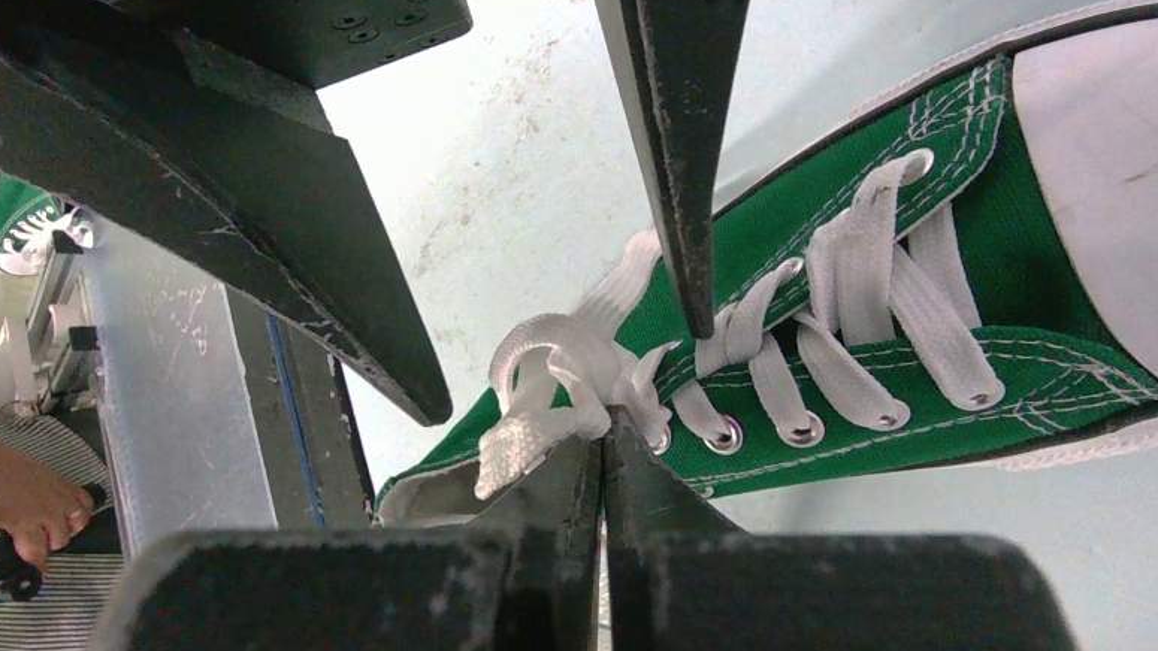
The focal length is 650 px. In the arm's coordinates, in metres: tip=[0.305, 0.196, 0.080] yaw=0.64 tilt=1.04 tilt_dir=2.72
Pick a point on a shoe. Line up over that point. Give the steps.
Shoe: pixel (1001, 217)
Going straight down, the gripper lands at: (601, 418)
Offset right in the picture ≈ 0.076 m
Offset up in the picture ≈ 0.042 m
Picture right, in the arm's axes = (cos(yaw), sin(yaw)) = (cos(0.64), sin(0.64)) = (0.802, 0.597)
Picture up, in the arm's axes = (-sin(yaw), cos(yaw)) = (-0.597, 0.802)
Move = offset right · picture right + offset up · picture up = 0.076 · (0.802, 0.597) + 0.042 · (-0.597, 0.802) = (0.036, 0.079) m
Goal = tip + move = (0.305, 0.196) + (0.036, 0.079) = (0.341, 0.275) m
Distance to move = √(0.036² + 0.079²) = 0.087 m
Lined up before moving (within 0.02 m)? 0.087 ≥ 0.02, so no
